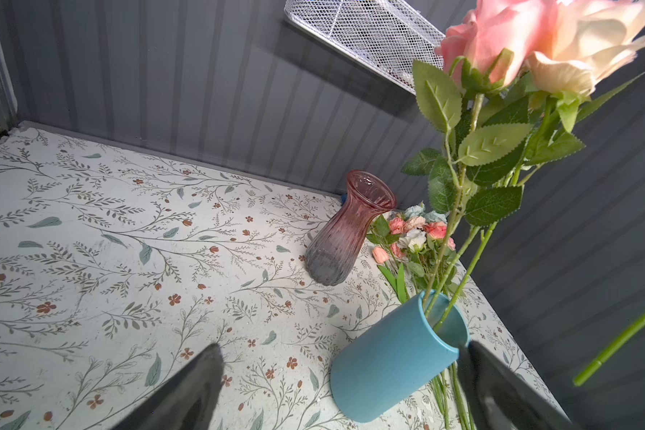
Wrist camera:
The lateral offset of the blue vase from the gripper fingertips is 6 cm right.
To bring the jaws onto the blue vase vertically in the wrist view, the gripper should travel 18 cm down.
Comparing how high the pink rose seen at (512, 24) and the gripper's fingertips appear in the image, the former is higher.
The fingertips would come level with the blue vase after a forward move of 12 cm.
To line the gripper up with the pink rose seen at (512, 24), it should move 12 cm right and 12 cm up.
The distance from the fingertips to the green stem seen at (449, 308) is 24 cm.
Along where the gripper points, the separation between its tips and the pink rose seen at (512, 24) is 14 cm.
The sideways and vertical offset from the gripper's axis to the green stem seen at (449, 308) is 13 cm right and 13 cm down.
